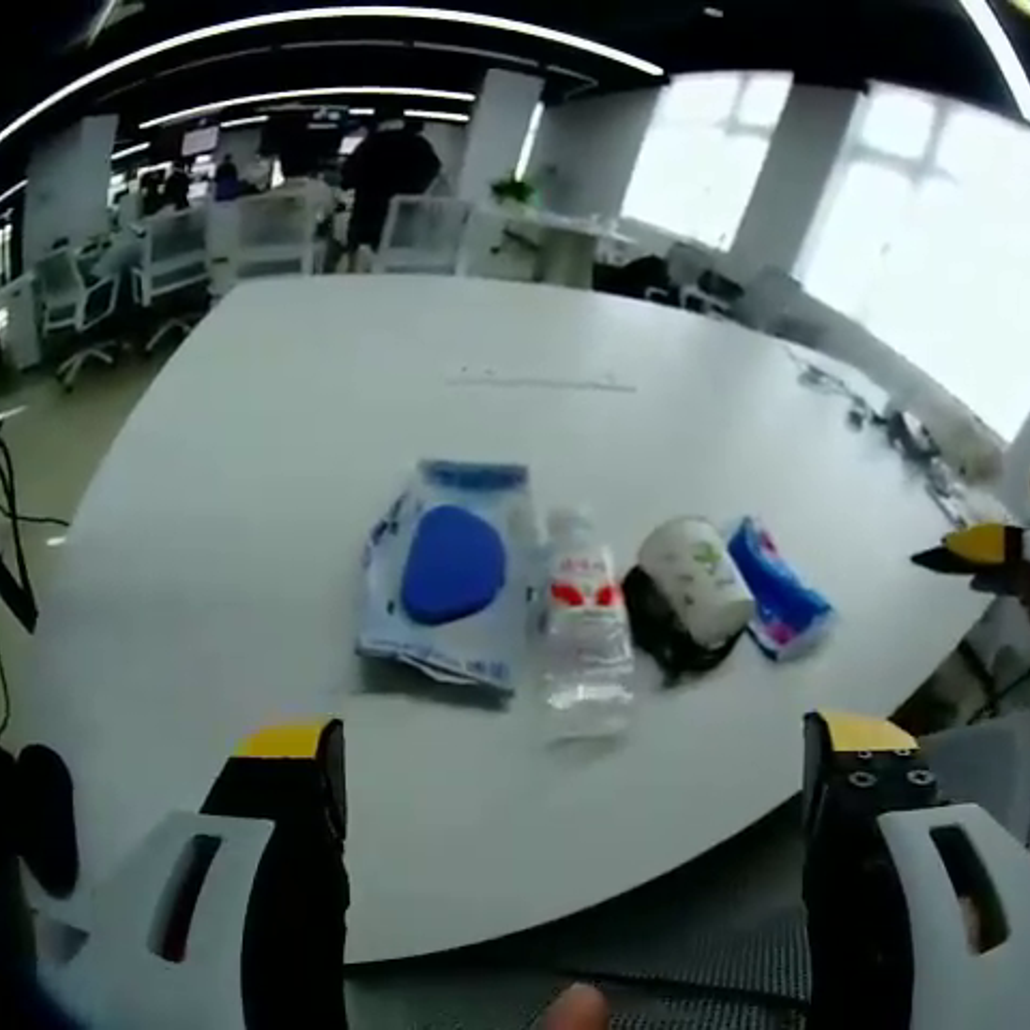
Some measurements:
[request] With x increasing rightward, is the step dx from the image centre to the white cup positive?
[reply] Yes
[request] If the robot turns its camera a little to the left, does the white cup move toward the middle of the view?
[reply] No
